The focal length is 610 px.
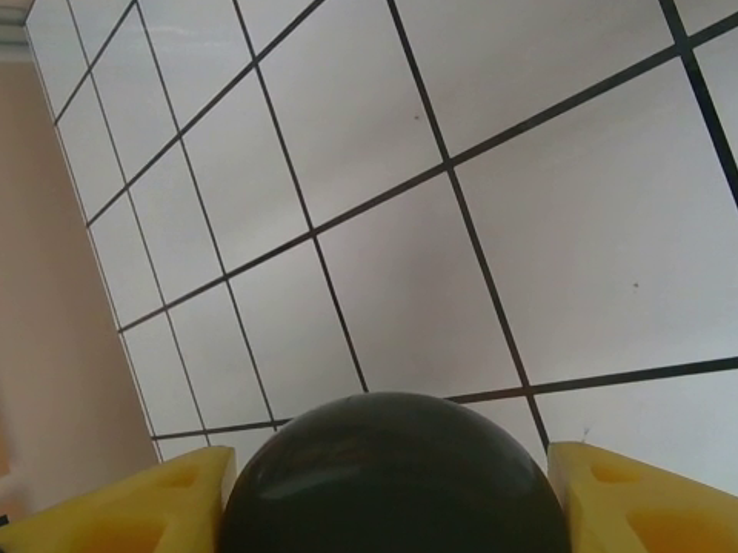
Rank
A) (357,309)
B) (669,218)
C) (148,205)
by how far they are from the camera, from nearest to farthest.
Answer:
(669,218) → (357,309) → (148,205)

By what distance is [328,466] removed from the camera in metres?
0.08

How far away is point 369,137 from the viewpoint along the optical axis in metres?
0.28

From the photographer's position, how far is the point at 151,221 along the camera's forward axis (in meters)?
0.46

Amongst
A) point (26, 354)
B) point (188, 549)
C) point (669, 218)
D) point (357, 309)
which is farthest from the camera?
point (26, 354)

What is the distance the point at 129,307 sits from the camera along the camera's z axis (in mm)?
522

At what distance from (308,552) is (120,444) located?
0.57 m

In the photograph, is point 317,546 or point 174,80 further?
point 174,80

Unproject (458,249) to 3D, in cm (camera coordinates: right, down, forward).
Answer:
(3.9, -1.2, 26.1)

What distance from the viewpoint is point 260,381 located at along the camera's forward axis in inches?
15.76

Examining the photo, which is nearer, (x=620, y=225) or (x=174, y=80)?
(x=620, y=225)

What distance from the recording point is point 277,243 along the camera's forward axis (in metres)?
0.35

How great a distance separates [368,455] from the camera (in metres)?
0.08

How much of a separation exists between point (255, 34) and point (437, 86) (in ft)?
0.42

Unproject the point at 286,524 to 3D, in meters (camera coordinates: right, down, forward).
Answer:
(-0.011, 0.032, 0.079)

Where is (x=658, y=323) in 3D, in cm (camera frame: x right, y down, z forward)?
(10.0, 1.6, 20.7)

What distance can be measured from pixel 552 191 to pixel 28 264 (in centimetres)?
52.1

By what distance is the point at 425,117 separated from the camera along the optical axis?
10.18 inches

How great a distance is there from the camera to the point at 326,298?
1.089 feet

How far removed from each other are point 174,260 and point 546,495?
15.93 inches

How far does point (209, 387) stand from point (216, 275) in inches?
3.67

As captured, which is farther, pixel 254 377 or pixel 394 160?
pixel 254 377

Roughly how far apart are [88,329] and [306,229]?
35.7cm
